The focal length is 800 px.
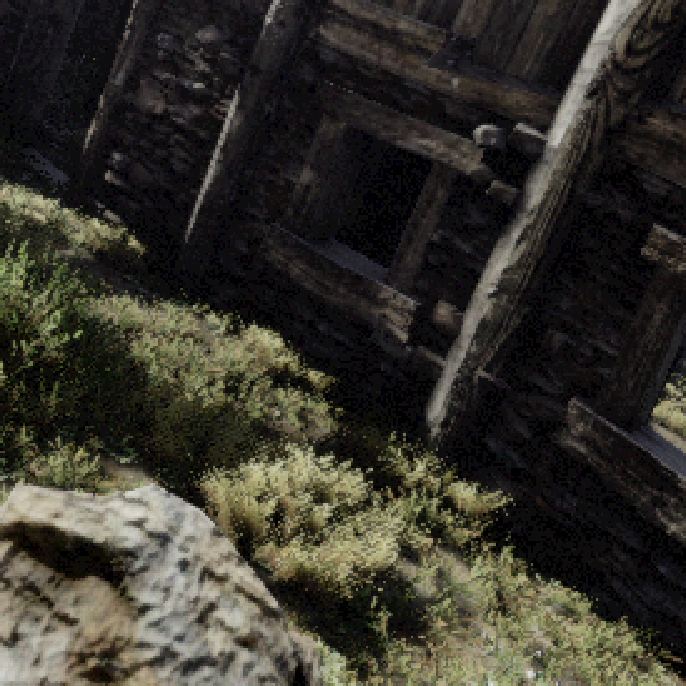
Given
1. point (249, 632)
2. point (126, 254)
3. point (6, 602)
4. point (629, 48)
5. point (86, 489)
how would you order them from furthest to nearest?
point (126, 254) > point (629, 48) > point (86, 489) > point (249, 632) > point (6, 602)

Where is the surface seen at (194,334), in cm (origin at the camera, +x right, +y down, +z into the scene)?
(-113, -8, 596)

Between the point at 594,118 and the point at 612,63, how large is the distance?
334 millimetres

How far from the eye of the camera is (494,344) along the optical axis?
5291 mm

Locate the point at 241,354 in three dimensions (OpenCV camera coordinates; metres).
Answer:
(-0.78, 0.06, 6.03)

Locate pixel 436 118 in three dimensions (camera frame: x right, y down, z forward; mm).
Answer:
(630, -1572, 5563)

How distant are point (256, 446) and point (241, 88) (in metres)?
2.96

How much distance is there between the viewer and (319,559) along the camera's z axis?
4131 millimetres

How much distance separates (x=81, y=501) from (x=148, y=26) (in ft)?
21.0

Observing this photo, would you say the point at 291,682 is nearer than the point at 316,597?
Yes

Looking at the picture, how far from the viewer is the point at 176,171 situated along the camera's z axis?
669 cm

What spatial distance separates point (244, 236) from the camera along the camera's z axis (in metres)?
6.34

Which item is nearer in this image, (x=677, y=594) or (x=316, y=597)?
(x=316, y=597)

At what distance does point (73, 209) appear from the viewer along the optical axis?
7192 millimetres

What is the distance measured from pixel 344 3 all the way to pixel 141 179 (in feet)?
7.77

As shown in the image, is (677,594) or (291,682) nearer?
(291,682)

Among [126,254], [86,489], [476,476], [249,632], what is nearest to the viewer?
[249,632]

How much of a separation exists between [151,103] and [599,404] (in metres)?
4.28

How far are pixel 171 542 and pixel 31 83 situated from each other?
761 centimetres

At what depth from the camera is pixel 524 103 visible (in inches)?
206

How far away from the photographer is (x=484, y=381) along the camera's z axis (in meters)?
5.34

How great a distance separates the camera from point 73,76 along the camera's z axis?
12.7 m

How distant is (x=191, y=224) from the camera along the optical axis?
21.2 ft
